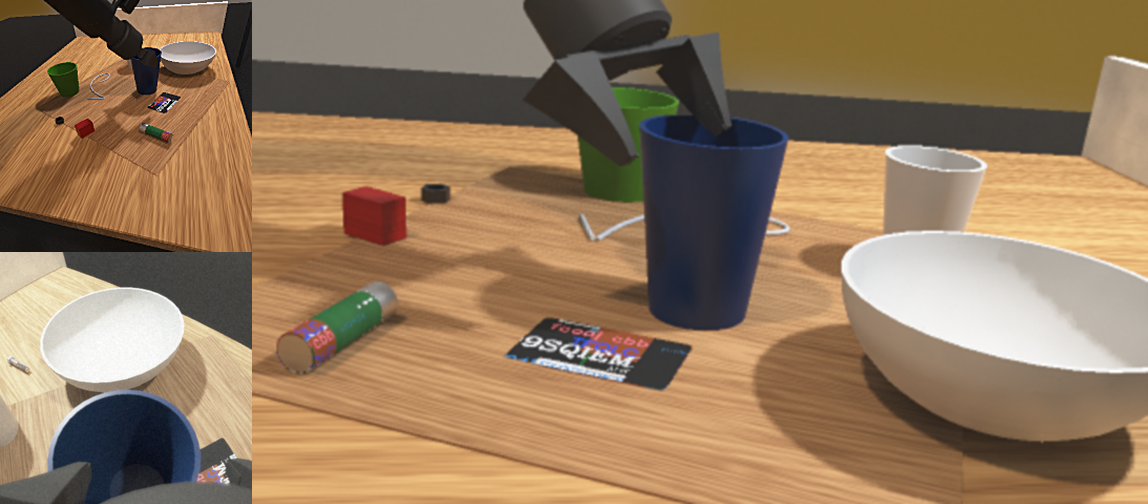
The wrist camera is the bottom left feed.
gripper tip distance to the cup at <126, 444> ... 2.8 inches
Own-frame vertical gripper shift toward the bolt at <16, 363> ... Up
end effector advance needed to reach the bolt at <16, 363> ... 7.8 inches
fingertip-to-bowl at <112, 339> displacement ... Left: 2.0 inches; up: 3.2 inches; forward: 8.7 inches
